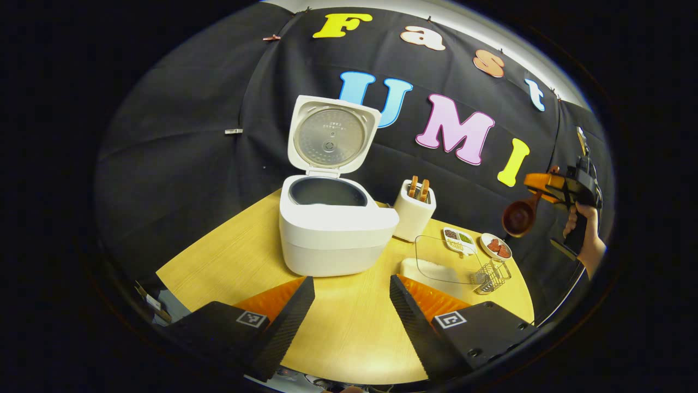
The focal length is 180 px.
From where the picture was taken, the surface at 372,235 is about 29 centimeters away.
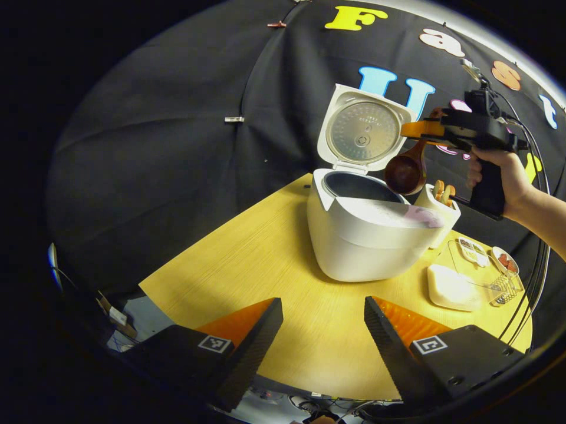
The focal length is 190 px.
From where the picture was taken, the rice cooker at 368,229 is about 24 centimeters away.
